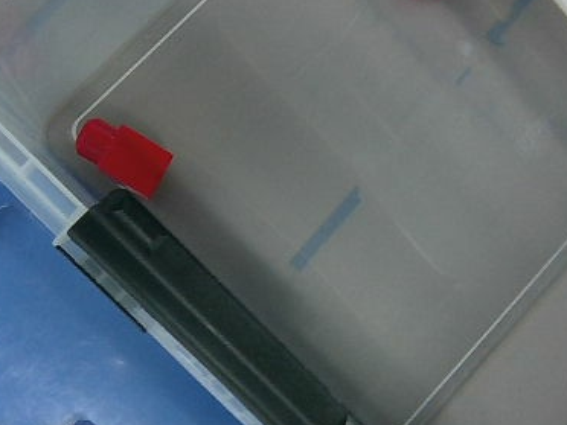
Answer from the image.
Operator: Need to know the nearer one: the surface at 342,419 or the surface at 290,127.
A. the surface at 342,419
B. the surface at 290,127
Robot: A.
Operator: please estimate depth for the surface at 390,329
A. 140 millimetres
B. 265 millimetres
C. 502 millimetres
D. 952 millimetres
Robot: C.
Operator: Please verify whether the lens is less than 900 millimetres from the surface at 415,44.
A. Yes
B. No
Robot: A.
Operator: depth of the surface at 339,212
A. 500 millimetres
B. 259 millimetres
Robot: A.
Operator: Judging from the image, how far is the surface at 547,358 from the surface at 415,44?
A. 120 millimetres
B. 525 millimetres
C. 1101 millimetres
D. 251 millimetres
Robot: D.
